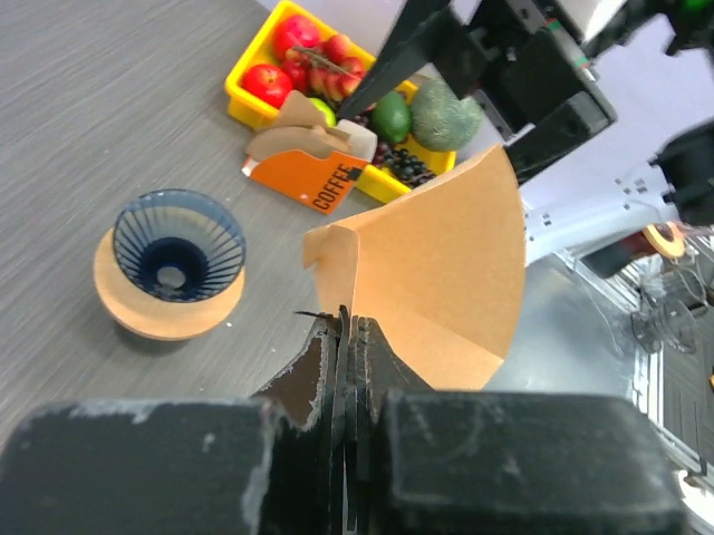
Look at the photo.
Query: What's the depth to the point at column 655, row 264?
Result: Roughly 1014 millimeters
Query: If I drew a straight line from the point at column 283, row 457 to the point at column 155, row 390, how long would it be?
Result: Roughly 475 millimeters
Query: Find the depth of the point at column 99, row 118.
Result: Roughly 543 millimeters
